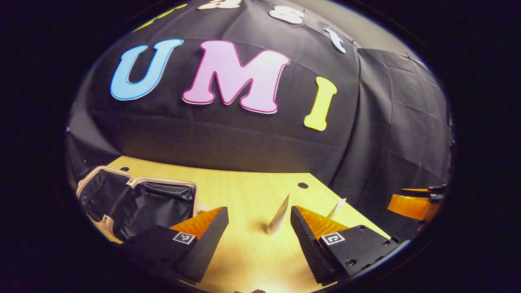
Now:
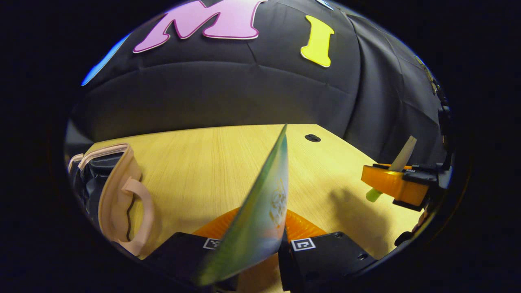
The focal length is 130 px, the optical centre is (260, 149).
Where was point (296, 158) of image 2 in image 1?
[289, 199]
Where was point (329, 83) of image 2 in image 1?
[323, 142]
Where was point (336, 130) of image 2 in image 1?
[324, 177]
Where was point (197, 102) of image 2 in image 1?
[228, 155]
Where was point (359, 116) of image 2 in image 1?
[346, 164]
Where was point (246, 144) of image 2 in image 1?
[259, 187]
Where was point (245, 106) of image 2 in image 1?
[260, 161]
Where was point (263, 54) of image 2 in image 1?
[277, 126]
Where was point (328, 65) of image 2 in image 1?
[323, 128]
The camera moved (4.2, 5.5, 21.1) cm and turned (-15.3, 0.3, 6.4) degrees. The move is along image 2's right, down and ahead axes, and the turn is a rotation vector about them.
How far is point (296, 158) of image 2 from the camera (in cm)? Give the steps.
In image 1: (289, 199)
Lens distortion: too large to triangulate
Depth by eye: about 30.9 cm
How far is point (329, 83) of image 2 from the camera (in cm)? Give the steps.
In image 1: (323, 142)
Lens distortion: too large to triangulate
Depth by eye: about 41.4 cm
